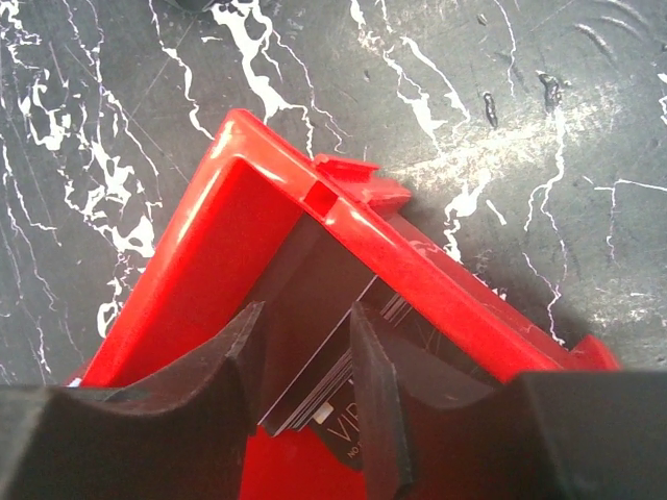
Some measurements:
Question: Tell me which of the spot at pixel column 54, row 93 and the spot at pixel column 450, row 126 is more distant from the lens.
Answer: the spot at pixel column 54, row 93

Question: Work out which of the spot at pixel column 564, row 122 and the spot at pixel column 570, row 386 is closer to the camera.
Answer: the spot at pixel column 570, row 386

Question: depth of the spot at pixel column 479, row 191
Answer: approx. 18.0 cm

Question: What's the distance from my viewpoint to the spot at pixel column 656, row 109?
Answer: approx. 16.0 cm

